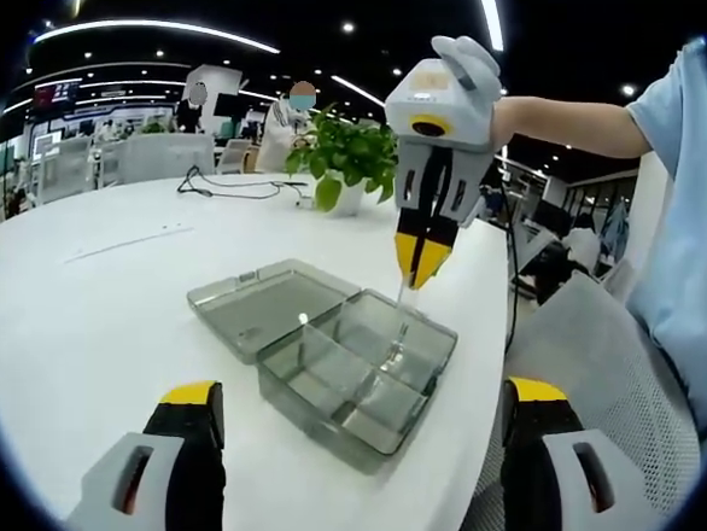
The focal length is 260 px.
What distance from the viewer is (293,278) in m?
0.310

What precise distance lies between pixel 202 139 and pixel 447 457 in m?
1.347

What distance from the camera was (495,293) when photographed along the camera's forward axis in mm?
483

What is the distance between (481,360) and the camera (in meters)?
0.278

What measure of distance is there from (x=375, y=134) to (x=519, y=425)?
27.65 inches

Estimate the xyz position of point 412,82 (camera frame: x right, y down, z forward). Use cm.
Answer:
(3.6, -11.6, 12.8)

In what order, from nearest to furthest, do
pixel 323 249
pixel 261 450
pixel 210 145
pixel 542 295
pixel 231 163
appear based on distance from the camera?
pixel 261 450 → pixel 323 249 → pixel 210 145 → pixel 542 295 → pixel 231 163

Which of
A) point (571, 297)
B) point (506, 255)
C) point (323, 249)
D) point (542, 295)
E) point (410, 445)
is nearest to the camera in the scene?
point (410, 445)

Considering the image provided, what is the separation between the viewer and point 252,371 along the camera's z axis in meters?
0.198

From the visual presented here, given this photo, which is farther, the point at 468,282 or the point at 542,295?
the point at 542,295

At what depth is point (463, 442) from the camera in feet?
0.549

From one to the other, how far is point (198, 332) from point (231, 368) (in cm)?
5.9

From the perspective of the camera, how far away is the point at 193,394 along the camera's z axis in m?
0.075

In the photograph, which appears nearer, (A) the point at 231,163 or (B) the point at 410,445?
(B) the point at 410,445

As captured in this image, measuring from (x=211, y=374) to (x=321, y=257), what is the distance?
0.960 ft

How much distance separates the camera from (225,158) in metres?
2.410

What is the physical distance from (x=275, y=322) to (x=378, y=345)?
11.4 centimetres

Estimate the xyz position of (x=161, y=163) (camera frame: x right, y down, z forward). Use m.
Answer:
(-0.828, -0.442, 0.796)

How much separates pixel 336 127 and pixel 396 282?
493 millimetres

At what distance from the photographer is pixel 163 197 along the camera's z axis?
567 mm

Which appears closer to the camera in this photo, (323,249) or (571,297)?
(571,297)

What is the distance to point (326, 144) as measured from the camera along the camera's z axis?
632 millimetres

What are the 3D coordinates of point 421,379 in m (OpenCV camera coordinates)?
(0.069, 0.116, 0.233)
